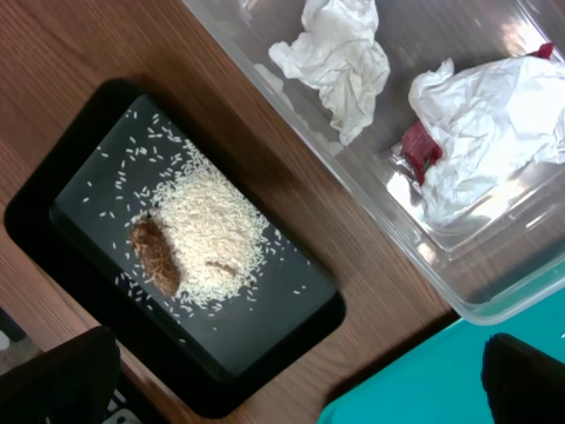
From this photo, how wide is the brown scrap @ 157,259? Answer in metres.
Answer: 0.028 m
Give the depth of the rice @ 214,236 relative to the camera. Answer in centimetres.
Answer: 34.8 cm
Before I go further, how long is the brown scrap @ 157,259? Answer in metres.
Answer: 0.072 m
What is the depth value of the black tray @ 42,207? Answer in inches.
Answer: 14.1 in
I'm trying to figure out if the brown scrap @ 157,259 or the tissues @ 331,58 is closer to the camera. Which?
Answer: The tissues
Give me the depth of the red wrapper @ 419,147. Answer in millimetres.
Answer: 276 mm
